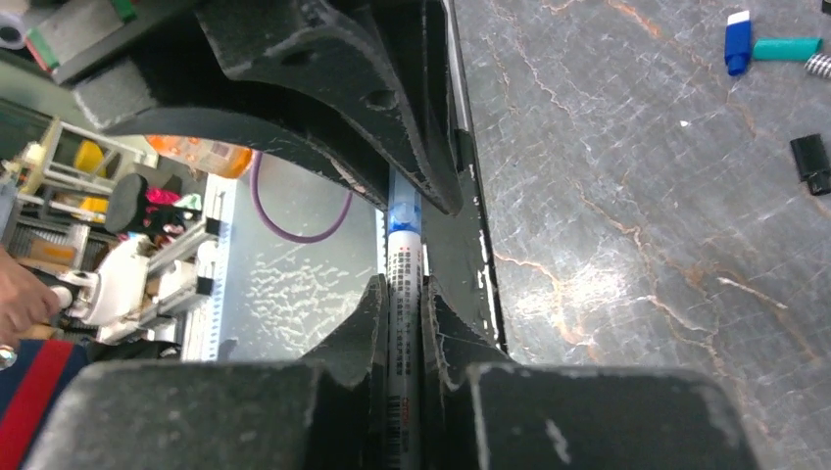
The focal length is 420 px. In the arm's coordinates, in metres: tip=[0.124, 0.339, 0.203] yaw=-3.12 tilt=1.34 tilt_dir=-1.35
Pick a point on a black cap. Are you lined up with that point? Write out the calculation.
Black cap: pixel (806, 146)
Where the gripper would land, going straight down: (589, 343)
Offset right in the image ≈ 0.137 m
Offset up in the image ≈ 0.093 m
Image right, in the arm's axes = (cos(yaw), sin(yaw)) = (cos(-3.12), sin(-3.12)) = (-1.000, -0.022)
Image up, in the arm's axes = (-sin(yaw), cos(yaw)) = (0.022, -1.000)
Move = offset right · image right + offset up · image up = 0.137 · (-1.000, -0.022) + 0.093 · (0.022, -1.000) = (-0.135, -0.096) m
New position = tip + move = (0.124, 0.339) + (-0.135, -0.096) = (-0.011, 0.243) m
Length of the move = √((-0.135)² + (-0.096)²) = 0.166 m
Lined up (within 0.02 m)? 0.166 ≥ 0.02, so no
